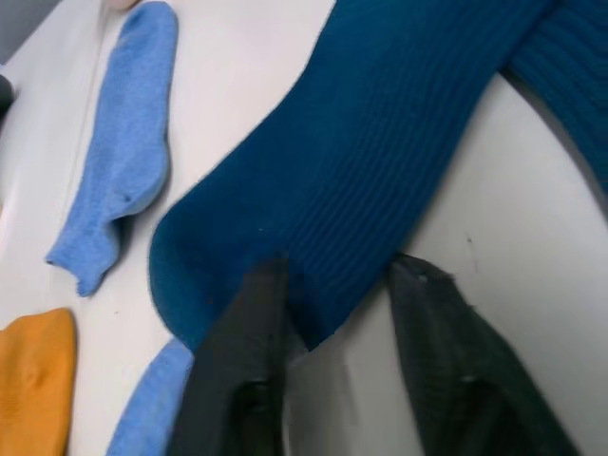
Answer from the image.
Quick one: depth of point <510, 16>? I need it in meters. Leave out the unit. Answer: 0.097
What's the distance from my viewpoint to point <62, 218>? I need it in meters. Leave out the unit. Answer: 0.241
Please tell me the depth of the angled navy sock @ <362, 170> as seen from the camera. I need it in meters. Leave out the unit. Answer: 0.102
